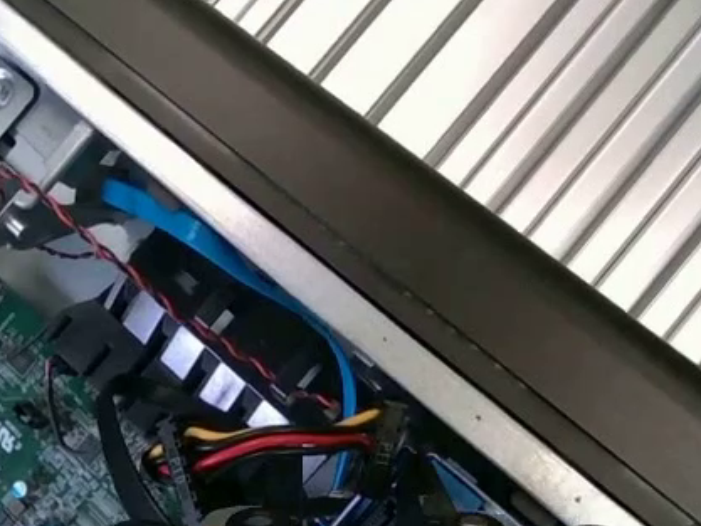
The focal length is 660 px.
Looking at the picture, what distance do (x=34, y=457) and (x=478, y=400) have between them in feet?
0.835

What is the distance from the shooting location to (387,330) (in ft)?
0.520

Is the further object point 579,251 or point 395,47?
point 395,47

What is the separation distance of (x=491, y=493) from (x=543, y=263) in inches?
2.29

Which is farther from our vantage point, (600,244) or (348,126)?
(600,244)

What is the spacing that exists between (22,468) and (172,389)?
0.463ft

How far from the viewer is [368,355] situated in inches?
6.23

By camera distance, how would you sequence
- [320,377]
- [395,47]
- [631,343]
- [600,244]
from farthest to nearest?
[395,47], [600,244], [320,377], [631,343]

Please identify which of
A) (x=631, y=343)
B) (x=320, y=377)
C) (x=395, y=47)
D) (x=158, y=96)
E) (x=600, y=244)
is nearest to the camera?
(x=631, y=343)

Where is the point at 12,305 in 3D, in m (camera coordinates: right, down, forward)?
(-0.176, 0.022, 0.331)

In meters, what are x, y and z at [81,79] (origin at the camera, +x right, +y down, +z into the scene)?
(-0.075, -0.051, 0.181)

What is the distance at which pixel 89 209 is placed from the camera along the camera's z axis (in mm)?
208

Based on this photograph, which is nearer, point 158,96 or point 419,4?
point 158,96

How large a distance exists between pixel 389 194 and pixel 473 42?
8.91 inches

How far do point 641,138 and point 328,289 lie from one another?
0.245 meters

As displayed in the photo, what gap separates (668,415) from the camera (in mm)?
149

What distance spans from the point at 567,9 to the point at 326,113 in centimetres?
24.0

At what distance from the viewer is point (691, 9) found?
352mm

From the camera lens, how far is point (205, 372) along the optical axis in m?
0.234

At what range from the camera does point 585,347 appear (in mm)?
153

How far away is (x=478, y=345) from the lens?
0.154m

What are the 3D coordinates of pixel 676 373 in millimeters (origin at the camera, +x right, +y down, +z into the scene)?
(73, 25, 153)

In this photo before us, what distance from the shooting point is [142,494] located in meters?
0.145
